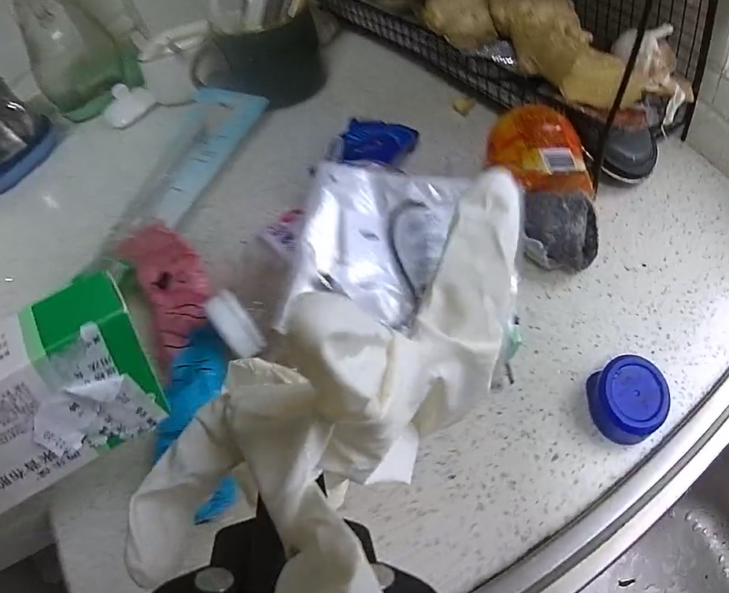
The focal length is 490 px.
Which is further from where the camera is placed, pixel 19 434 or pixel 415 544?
pixel 415 544

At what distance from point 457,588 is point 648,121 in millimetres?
297

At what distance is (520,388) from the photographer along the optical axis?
0.776ft

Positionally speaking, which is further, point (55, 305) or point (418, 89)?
point (418, 89)

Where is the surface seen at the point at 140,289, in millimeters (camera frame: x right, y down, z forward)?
(-153, -8, 305)

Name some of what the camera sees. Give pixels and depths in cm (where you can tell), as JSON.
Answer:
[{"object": "crumpled white rubber glove", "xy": [364, 390]}, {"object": "blue cap", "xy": [629, 398], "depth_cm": 20.7}]

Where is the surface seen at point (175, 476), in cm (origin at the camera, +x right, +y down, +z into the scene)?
(-4.5, 4.3, 10.3)

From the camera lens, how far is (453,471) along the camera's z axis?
21.8 cm

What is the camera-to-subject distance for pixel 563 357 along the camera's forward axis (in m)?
0.243

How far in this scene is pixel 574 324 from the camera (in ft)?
0.830

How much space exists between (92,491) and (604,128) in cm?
37.6

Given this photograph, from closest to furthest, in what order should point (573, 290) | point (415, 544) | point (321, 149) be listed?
1. point (415, 544)
2. point (573, 290)
3. point (321, 149)

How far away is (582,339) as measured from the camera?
0.811 ft

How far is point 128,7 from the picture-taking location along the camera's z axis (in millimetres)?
419

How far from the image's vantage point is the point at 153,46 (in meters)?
0.407

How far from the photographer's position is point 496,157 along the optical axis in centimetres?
27.8

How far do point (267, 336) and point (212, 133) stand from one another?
20.9 cm

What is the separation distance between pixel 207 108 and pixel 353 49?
6.68 inches
